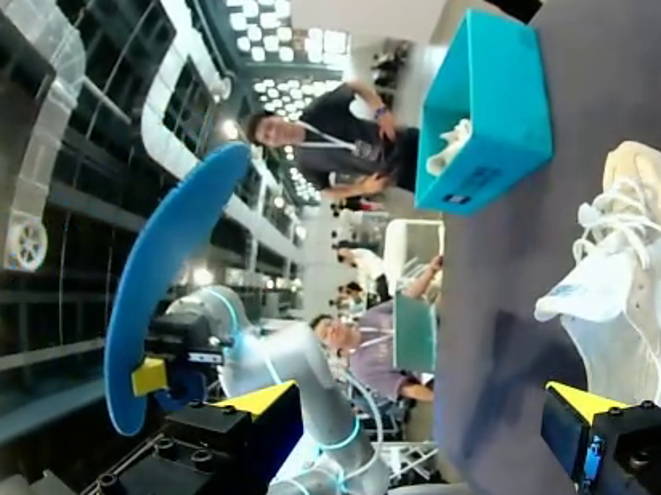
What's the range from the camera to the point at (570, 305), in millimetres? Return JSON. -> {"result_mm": 165}
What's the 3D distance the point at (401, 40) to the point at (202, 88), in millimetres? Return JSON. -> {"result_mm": 3877}
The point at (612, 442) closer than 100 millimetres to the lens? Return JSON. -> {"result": true}
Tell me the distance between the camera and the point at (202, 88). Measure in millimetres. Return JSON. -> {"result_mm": 5858}
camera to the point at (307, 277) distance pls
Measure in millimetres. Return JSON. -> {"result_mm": 7064}
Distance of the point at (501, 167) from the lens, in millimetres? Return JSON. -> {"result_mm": 491}
